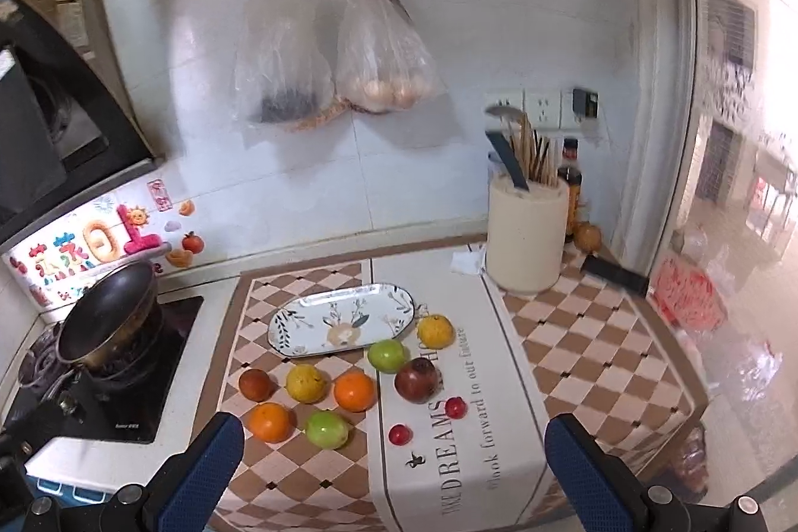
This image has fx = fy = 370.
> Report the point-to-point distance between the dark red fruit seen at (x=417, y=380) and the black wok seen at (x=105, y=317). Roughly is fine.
760 mm
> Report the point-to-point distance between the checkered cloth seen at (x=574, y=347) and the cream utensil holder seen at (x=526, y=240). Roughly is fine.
204 mm
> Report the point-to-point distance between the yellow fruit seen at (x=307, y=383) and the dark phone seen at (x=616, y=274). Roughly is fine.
650 mm
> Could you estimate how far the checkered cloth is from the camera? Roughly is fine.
574 mm
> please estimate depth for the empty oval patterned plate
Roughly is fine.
705 mm
